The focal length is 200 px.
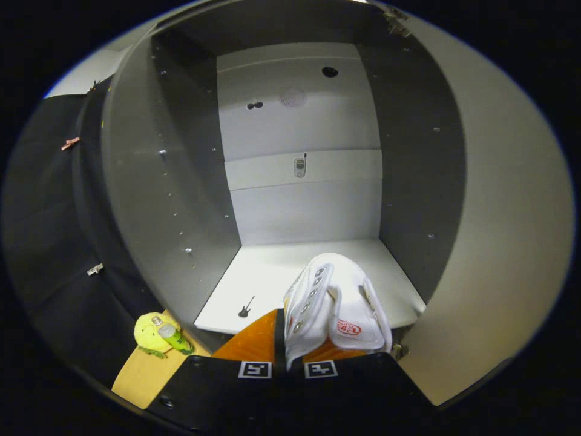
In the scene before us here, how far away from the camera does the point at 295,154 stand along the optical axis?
0.39m

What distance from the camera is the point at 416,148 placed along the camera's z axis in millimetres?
221

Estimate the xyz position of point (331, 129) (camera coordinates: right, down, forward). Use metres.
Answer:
(0.084, -0.205, 0.360)

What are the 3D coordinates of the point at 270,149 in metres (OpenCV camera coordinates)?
(-0.040, -0.163, 0.387)

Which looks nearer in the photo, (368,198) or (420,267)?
(420,267)

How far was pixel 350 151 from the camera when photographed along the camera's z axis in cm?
37.5

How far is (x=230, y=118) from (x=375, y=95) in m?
0.31

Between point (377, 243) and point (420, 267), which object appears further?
point (377, 243)

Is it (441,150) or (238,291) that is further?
(238,291)

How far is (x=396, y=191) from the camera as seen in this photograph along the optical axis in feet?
1.05

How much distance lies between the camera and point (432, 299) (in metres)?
0.18

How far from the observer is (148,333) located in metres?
0.36

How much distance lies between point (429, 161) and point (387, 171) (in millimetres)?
161

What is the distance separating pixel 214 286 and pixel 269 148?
0.32 metres

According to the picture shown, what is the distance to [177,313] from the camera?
0.664 ft

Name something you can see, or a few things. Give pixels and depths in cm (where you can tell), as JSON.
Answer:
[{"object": "small green bottle", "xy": [173, 338], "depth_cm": 34.9}, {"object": "white shelf", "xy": [267, 275], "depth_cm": 33.1}, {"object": "shoe cabinet", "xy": [152, 181], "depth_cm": 19.2}, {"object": "opened door", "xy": [503, 230]}]

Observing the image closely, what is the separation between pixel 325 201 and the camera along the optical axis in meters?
0.42

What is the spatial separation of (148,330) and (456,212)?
73.3 centimetres
